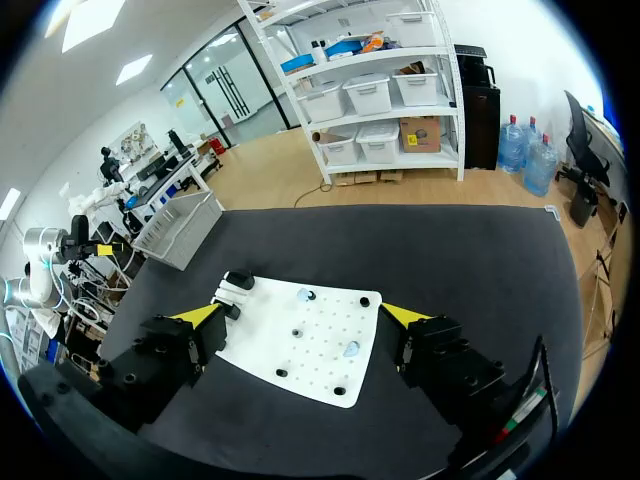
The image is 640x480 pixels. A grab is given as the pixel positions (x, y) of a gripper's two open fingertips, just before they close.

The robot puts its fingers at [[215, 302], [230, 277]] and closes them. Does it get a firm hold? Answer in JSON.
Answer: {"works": false, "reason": "slips"}

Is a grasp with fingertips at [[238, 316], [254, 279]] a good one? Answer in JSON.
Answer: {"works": false, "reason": "finger_hits_object"}

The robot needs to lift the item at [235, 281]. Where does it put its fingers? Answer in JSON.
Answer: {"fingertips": [[239, 301], [257, 266]]}

